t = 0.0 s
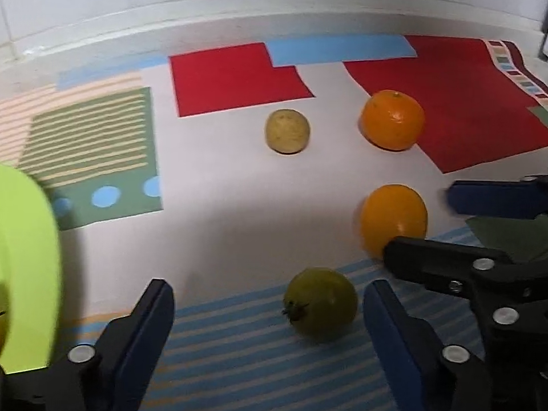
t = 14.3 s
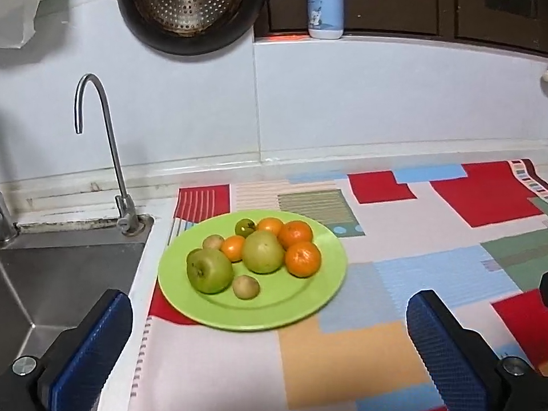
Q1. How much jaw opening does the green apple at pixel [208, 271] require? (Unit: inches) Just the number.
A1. 2.0

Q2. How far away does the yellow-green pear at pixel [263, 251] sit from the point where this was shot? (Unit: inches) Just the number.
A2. 15.2

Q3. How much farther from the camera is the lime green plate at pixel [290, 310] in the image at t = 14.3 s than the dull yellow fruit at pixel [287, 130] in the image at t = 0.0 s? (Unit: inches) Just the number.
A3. 5.3

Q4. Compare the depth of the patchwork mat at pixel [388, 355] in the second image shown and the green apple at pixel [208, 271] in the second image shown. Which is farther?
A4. green apple

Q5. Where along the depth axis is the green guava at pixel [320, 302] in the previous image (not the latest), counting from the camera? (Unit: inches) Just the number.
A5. 4.8

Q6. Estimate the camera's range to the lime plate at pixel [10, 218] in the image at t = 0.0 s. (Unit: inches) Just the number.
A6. 6.0

